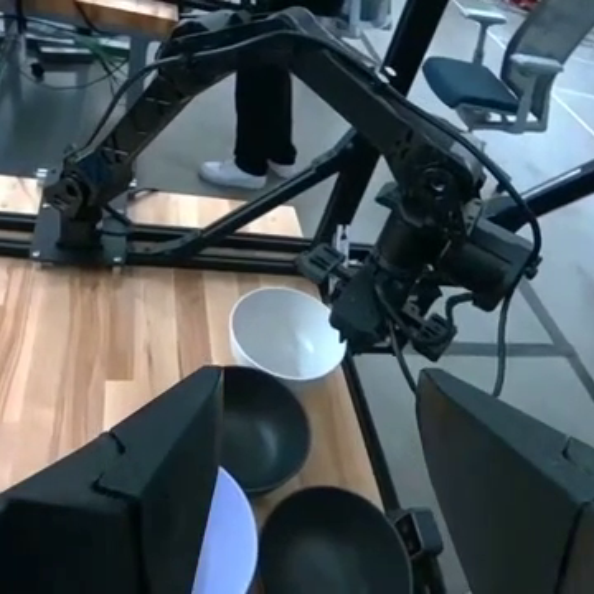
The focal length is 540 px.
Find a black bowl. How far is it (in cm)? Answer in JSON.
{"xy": [264, 418], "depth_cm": 62.8}
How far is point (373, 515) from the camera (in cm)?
53.7
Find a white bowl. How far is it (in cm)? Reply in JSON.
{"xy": [286, 344], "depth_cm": 71.8}
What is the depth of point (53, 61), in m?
2.690
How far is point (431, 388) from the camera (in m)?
0.099
